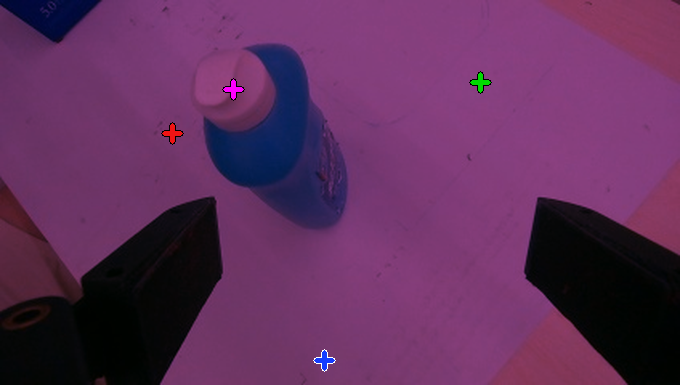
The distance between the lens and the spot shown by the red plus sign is 0.359 metres.
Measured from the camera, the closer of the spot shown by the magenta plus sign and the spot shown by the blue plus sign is the spot shown by the magenta plus sign.
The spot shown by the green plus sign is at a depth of 0.325 metres.
